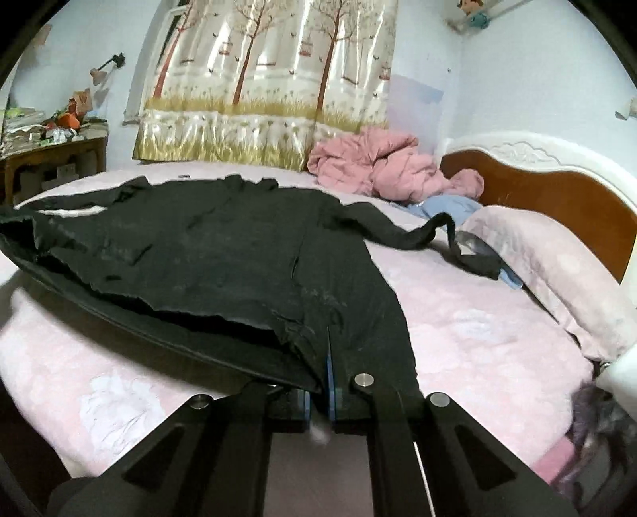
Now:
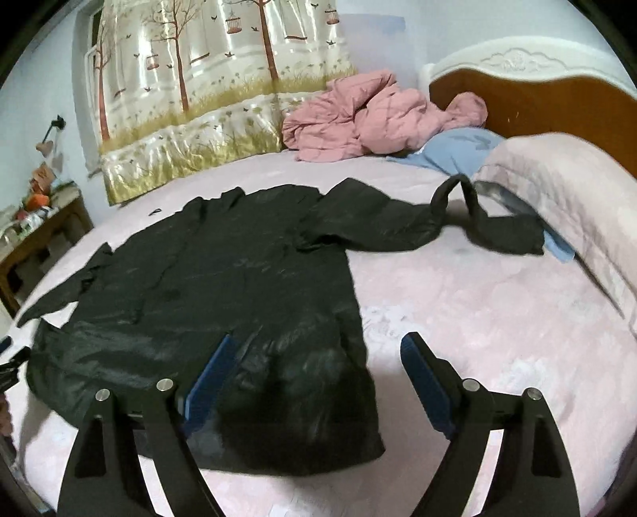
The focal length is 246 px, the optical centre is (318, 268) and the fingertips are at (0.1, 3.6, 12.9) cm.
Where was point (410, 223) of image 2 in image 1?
[406, 235]
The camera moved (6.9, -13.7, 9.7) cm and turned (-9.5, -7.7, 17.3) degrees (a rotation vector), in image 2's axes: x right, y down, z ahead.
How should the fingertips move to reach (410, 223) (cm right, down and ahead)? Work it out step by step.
In image 1: (406, 235)
Lens distortion: small
Corrected for the turn = (406, 235) rotated by (9.5, 7.7, -17.3) degrees = (428, 156)
Parallax in y = 156 - 223 = -67 px
Pixels from centre = 156 - 268 = -112 px
Depth = (focal length * move down - pixels from centre * move ahead) / parallax = (246 * (-13.7) - (-112) * 9.7) / (-67) = (-3370.2 - (-1086.4)) / (-67) = -2283.8 / (-67) = 34.1 cm
Right of the camera: about 13.6 cm
Down from the camera: about -6.6 cm
From the fingertips = (right, down, depth) - fingertips = (13.6, -6.6, 34.1) - (0.1, 3.6, 12.9) = (13.5, -10.2, 21.2) cm
Is that point where the fingertips would close? no
